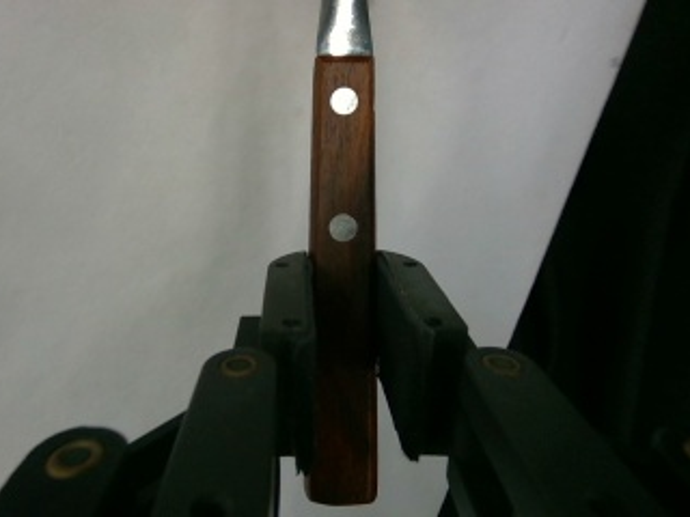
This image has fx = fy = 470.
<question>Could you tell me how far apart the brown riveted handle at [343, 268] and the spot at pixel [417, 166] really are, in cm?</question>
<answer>About 6.6 centimeters apart.</answer>
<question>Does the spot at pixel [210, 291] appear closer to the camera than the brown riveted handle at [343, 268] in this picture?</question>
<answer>no</answer>
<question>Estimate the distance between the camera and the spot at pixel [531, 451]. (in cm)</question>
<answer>Estimated at 5.0 centimeters.</answer>
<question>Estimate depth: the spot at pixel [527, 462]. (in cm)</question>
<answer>The spot at pixel [527, 462] sits about 4.9 centimeters away.</answer>
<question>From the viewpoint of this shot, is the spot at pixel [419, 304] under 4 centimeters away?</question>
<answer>no</answer>
